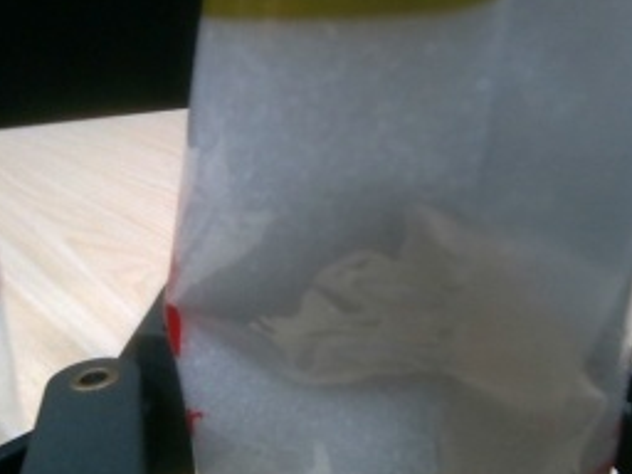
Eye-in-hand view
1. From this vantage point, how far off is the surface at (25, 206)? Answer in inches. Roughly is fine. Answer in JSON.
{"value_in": 16}
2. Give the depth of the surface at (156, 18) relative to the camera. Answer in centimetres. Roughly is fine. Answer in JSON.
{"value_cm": 93}
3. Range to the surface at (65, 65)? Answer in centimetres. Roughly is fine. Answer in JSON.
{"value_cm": 85}
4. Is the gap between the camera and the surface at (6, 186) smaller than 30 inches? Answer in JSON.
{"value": true}
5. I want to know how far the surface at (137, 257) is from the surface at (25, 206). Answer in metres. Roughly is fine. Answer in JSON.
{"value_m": 0.13}
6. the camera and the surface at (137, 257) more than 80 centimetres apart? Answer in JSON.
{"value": false}
